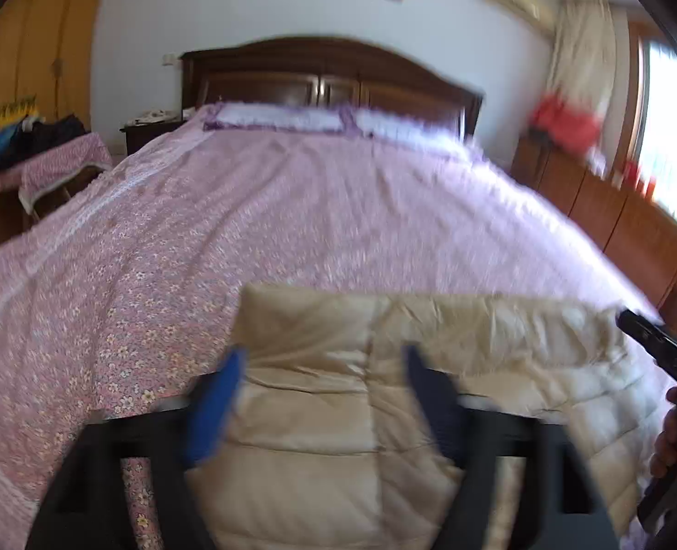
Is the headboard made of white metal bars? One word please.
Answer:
No
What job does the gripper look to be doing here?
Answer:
It seems to be handling or folding a quilted beige garment laid on the bed.
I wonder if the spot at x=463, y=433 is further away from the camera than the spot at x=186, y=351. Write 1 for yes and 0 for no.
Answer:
0
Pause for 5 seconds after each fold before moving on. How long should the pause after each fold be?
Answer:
5 seconds
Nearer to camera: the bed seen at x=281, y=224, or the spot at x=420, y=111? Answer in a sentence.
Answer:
Of the bed seen at x=281, y=224 and the spot at x=420, y=111, the lower depth value goes to the bed seen at x=281, y=224.
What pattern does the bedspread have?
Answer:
It has a small floral print on a pink background.
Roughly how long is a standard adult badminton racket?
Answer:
A badminton racket is about 67 cm long, with a maximum of 68 cm.
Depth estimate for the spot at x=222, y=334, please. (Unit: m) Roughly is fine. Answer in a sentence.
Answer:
The estimated depth of the spot at x=222, y=334 from the camera is 0.22 m.
